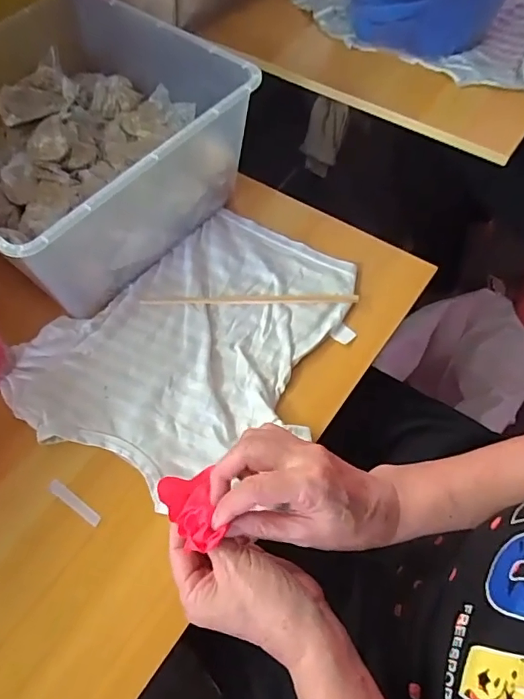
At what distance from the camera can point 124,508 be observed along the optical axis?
1.357ft

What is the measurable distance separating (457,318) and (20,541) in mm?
749

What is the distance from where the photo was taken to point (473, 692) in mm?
237

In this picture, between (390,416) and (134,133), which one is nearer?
(390,416)

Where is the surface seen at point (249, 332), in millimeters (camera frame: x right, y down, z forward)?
(-14, -16, 501)

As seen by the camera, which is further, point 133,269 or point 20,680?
point 133,269

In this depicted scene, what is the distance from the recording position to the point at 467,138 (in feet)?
1.937

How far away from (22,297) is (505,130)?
1.904 feet

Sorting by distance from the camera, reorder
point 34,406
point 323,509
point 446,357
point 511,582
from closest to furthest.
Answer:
point 511,582 < point 323,509 < point 34,406 < point 446,357

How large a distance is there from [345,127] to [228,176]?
12.91 inches

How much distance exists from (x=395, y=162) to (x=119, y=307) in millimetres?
552

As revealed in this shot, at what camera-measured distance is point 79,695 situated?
13.49 inches

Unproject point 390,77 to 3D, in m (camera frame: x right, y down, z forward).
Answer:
(0.158, -0.338, 0.651)

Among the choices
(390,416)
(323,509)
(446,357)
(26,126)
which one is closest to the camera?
(323,509)

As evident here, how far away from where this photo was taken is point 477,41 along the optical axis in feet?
2.215

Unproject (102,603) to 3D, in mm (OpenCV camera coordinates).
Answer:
(-130, 207, 376)

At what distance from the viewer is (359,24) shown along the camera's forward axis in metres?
0.661

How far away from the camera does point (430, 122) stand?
0.606 meters

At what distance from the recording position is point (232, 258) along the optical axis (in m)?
0.545

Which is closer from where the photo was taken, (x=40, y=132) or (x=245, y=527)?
(x=245, y=527)

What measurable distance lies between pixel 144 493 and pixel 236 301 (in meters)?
0.217

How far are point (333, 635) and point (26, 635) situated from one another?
244 mm

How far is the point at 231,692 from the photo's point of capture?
1.395ft
